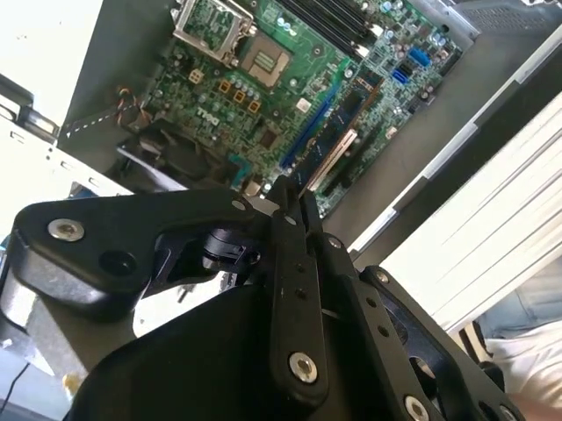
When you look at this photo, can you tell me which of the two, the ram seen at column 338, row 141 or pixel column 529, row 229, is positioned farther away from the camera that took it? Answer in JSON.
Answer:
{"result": "pixel column 529, row 229"}
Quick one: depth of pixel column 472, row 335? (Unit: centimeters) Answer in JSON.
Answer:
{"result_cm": 109.1}
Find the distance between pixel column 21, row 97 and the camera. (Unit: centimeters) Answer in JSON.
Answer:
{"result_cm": 24.6}
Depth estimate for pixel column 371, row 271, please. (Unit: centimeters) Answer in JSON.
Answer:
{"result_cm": 11.5}
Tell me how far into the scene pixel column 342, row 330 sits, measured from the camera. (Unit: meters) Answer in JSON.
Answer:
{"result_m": 0.086}
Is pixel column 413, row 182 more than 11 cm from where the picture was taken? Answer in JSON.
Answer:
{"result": true}
